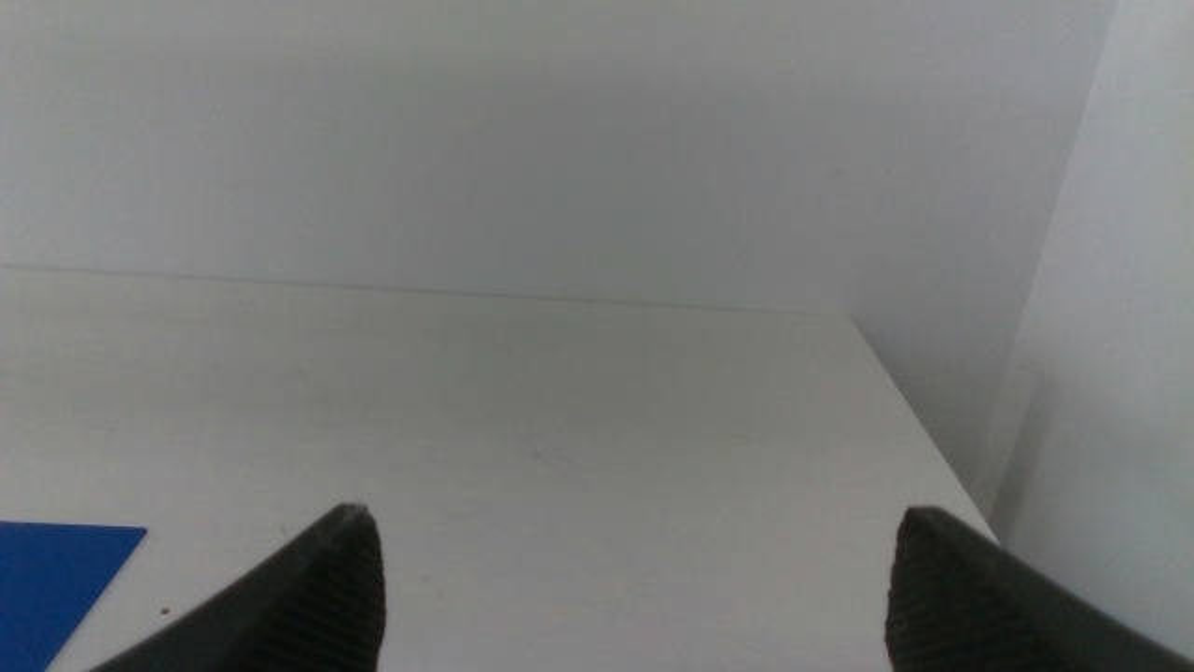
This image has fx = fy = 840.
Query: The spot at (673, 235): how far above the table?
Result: The spot at (673, 235) is 60 mm above the table.
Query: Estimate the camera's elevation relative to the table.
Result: The camera is 251 mm above the table.
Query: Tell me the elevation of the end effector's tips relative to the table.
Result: The fingertips are 174 mm off the table.
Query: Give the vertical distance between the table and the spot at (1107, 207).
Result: Relative to the table, the height of the spot at (1107, 207) is 117 mm.
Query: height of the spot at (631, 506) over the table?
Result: The spot at (631, 506) is 0 mm above the table.
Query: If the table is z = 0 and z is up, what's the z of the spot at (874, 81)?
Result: Measured up from the table, the spot at (874, 81) is at 183 mm.
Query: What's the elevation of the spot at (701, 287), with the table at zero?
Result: The spot at (701, 287) is 18 mm above the table.
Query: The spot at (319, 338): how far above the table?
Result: The spot at (319, 338) is 0 mm above the table.
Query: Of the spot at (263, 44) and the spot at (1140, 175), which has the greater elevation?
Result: The one that's higher is the spot at (263, 44).
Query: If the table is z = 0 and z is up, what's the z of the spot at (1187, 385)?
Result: Measured up from the table, the spot at (1187, 385) is at 46 mm.
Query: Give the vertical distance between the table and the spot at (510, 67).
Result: Relative to the table, the height of the spot at (510, 67) is 178 mm.
